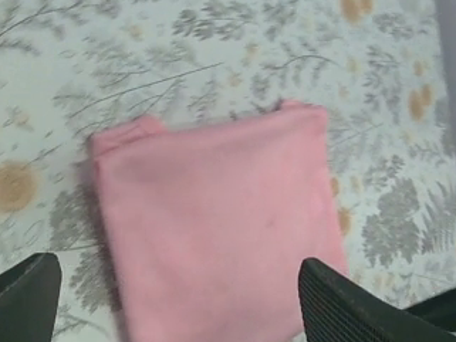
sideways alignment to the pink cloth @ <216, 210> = Right by 0.029 m.
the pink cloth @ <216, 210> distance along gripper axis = 0.185 m.
